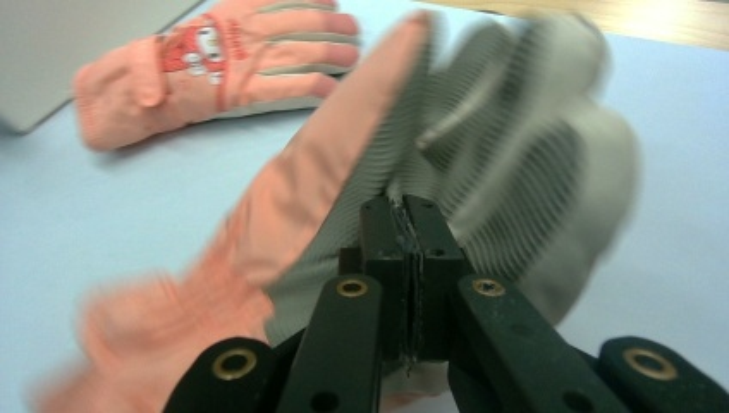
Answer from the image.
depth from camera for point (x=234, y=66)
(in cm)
26.2 centimeters.

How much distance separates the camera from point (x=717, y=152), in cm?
21.3 centimeters.

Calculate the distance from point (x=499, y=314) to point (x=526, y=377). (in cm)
1.5 centimeters.

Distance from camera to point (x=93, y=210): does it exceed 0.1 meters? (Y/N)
Y.

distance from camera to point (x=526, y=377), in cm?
5.0 centimeters.

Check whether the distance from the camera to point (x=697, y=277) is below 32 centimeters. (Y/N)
Y.

